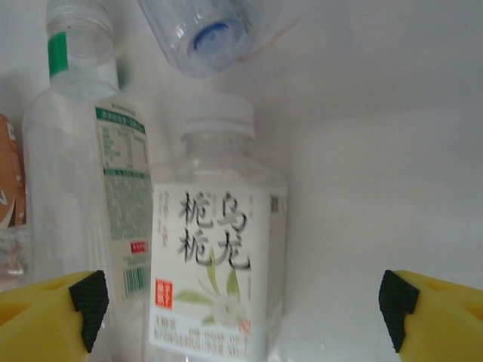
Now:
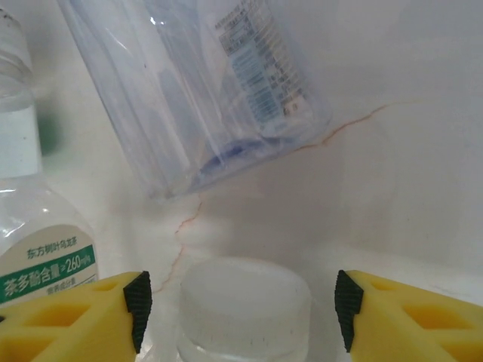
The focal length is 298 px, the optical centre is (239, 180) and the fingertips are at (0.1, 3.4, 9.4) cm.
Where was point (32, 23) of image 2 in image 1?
[115, 13]
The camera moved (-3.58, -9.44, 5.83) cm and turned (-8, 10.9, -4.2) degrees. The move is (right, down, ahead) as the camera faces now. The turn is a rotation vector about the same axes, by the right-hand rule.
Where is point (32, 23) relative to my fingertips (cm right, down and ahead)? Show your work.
Same point in image 1: (115, 13)
Lens distortion: small
With the camera's turn undone = (115, 13) rotated by (8, -10.9, 4.2) degrees = (41, -83)
Shift in y = -83 - 23 = -106 px
Pixels from centre = -83 - 180 = -263 px
Depth = (focal length × move down - pixels from centre × move ahead) / shift = (298 × (-9.44) - (-263) × 5.83) / (-106) = (-2813.12 - (-1533.29)) / (-106) = -1279.83 / (-106) = 12.1 cm
Right of the camera ≈ -8.6 cm
Down from the camera ≈ -6.5 cm
Offset = (right, down, depth) - fingertips = (-8.6, -6.5, 12.1) - (0.1, 3.4, 9.4) = (-8.7, -9.9, 2.7) cm
Would closing now pinch that exact spot? no
